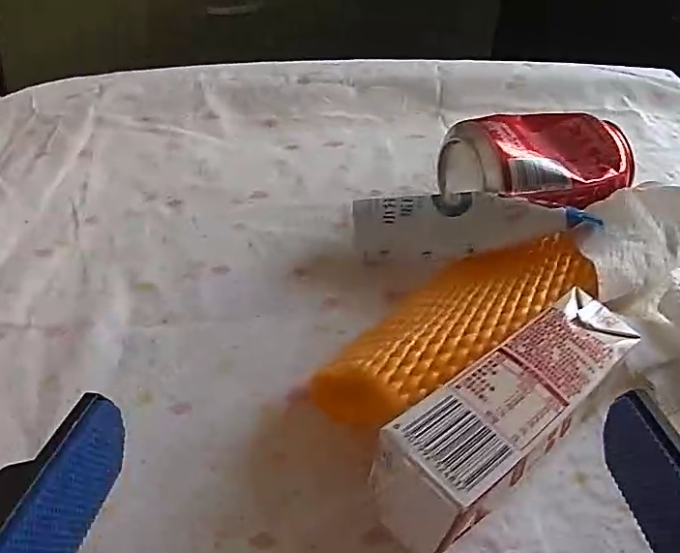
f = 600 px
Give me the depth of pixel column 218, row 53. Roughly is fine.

The depth of pixel column 218, row 53 is 1.5 metres.

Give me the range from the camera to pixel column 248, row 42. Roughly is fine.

The range from the camera to pixel column 248, row 42 is 1.5 metres.

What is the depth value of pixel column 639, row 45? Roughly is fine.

The picture puts pixel column 639, row 45 at a depth of 1.0 metres.

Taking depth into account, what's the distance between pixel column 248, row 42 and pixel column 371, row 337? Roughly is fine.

The distance separating pixel column 248, row 42 and pixel column 371, row 337 is roughly 1.4 metres.

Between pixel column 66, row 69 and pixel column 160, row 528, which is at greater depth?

Comparing pixel column 66, row 69 with pixel column 160, row 528, the object at greater depth is pixel column 66, row 69.

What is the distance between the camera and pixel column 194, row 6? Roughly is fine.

From the viewpoint of this photo, pixel column 194, row 6 is 1.4 metres away.

